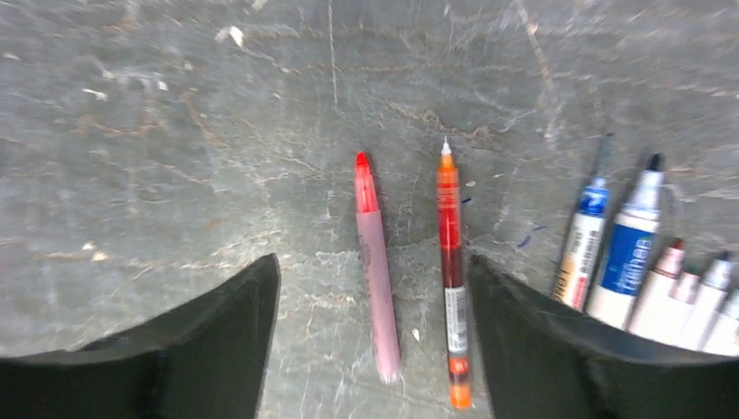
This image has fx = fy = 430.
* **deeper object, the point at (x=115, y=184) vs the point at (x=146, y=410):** The point at (x=115, y=184).
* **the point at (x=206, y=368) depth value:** 8.6 cm.
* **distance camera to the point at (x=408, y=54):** 18.3 cm.
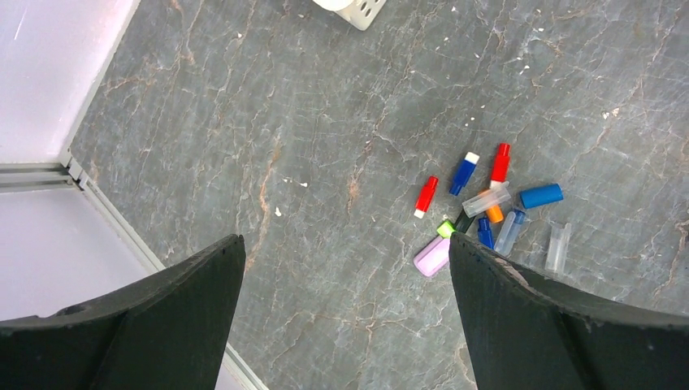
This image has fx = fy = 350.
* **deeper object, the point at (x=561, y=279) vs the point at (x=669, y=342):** The point at (x=561, y=279).
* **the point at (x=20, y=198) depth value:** 49.3 cm.
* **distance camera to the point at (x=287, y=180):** 39.4 cm.
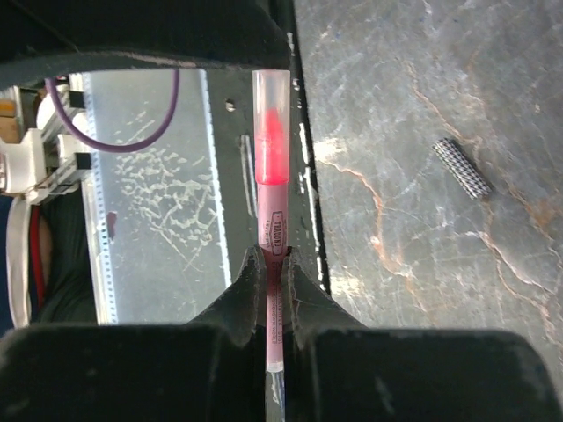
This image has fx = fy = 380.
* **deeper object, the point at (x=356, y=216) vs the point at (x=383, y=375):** The point at (x=356, y=216).
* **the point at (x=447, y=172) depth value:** 20.3 cm.
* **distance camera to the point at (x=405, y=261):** 22.7 cm.
